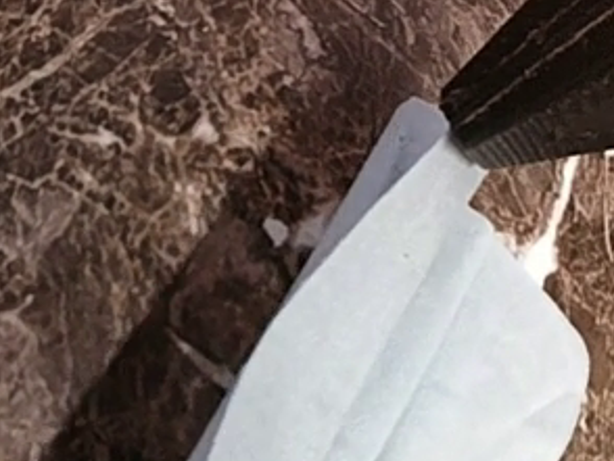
In camera coordinates, the spot at <554, 409> has a depth of 17.2 cm.
The spot at <7, 38> appears at a camera distance of 12.6 cm.
The 3D distance between the spot at <80, 144> and the spot at <385, 457> comes to 8.8 cm.
